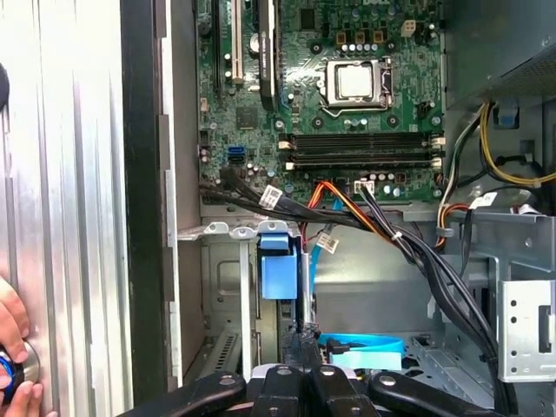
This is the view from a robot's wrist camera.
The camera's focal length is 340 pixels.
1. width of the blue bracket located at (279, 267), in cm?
approximately 2.2 centimetres
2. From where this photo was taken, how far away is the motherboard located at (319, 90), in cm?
approximately 34.6 centimetres
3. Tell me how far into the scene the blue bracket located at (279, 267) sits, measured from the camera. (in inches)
approximately 8.3 inches
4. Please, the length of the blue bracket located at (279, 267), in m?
approximately 0.040 metres
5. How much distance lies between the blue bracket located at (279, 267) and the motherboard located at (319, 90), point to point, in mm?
approximately 211 millimetres
